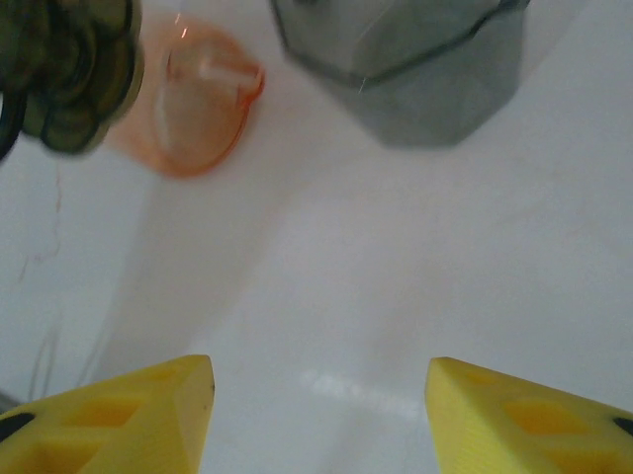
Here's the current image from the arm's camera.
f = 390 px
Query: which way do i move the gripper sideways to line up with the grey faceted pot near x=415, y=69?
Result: right
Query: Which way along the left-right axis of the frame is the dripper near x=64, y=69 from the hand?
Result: left
